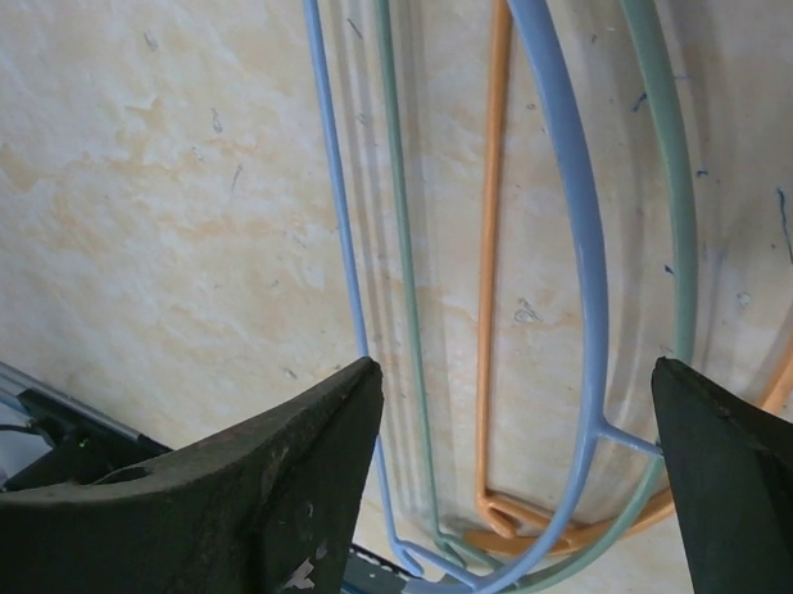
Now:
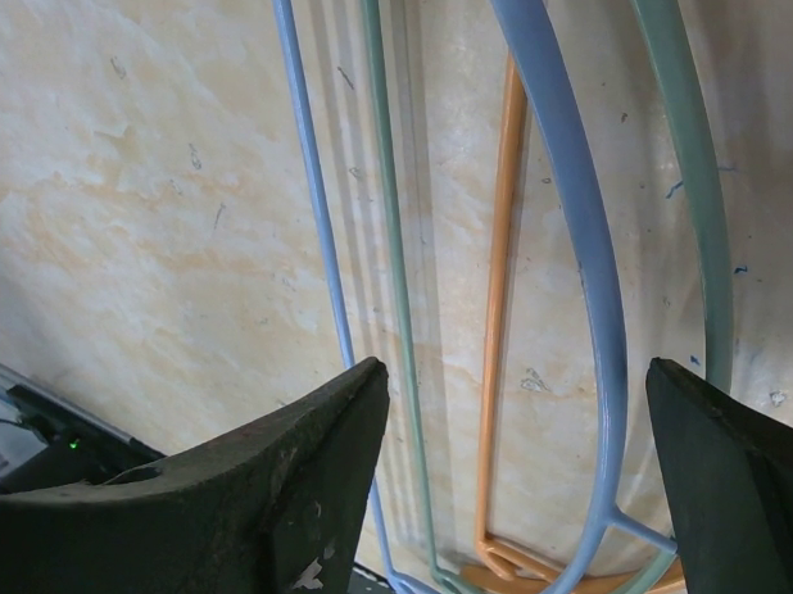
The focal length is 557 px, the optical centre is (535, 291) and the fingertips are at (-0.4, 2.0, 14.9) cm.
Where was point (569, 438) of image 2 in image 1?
[560, 370]
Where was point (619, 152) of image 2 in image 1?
[590, 71]
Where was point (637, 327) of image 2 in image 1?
[616, 242]
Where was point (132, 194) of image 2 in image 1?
[156, 166]
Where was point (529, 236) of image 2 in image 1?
[518, 163]
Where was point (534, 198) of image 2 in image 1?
[521, 124]
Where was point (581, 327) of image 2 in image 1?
[569, 258]
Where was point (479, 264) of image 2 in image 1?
[473, 197]
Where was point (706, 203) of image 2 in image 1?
[668, 120]
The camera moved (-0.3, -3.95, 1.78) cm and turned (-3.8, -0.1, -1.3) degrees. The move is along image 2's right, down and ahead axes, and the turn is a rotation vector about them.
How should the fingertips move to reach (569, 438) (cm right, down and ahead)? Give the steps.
Same point in image 1: (560, 370)
Lens distortion: small
With the camera's turn undone = (560, 370) rotated by (3.8, 0.1, 1.3) degrees = (559, 333)
Disparity in y = 333 - 438 = -105 px
Pixels from centre = 333 - 291 = 42 px
Depth = (focal length · move down - pixels from centre · move ahead) / disparity = (557 · (-3.95) - 42 · 1.78) / (-105) = (-2200.15 - 74.76) / (-105) = -2274.91 / (-105) = 21.7 cm
Right of the camera = (x - centre x) · depth / focal length = (569 - 535) · 21.7 / 557 = 1.3 cm
Down from the camera = (y - centre y) · depth / focal length = (438 - 291) · 21.7 / 557 = 5.7 cm
Offset = (right, down, depth) - fingertips = (1.3, 5.7, 21.7) - (-0.4, 2.0, 14.9) = (1.7, 3.7, 6.8) cm
Would the fingertips close on that exact spot? no
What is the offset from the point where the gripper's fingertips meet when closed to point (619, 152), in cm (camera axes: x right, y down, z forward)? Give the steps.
Same point in image 1: (590, 71)
Lens distortion: small
With the camera's turn undone = (590, 71) rotated by (3.8, 0.1, 1.3) degrees = (598, 28)
Disparity in y = 28 - 152 = -124 px
Pixels from centre = 28 - 291 = -263 px
Depth = (focal length · move down - pixels from centre · move ahead) / disparity = (557 · (-3.95) - (-263) · 1.78) / (-124) = (-2200.15 - (-468.14)) / (-124) = -1732.01 / (-124) = 14.0 cm
Right of the camera = (x - centre x) · depth / focal length = (619 - 535) · 14.0 / 557 = 2.1 cm
Down from the camera = (y - centre y) · depth / focal length = (152 - 291) · 14.0 / 557 = -3.5 cm
Offset = (right, down, depth) - fingertips = (2.1, -3.5, 14.0) - (-0.4, 2.0, 14.9) = (2.5, -5.5, -0.9) cm
Would the fingertips close on that exact spot? no
